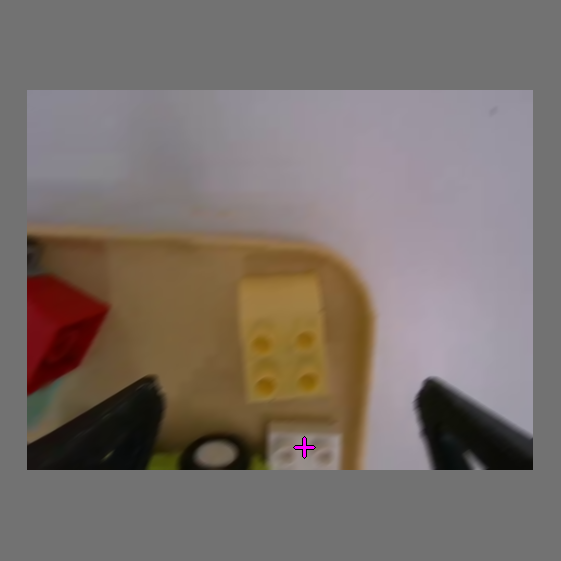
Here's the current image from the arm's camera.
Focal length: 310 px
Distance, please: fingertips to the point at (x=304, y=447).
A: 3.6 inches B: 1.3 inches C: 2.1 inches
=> C
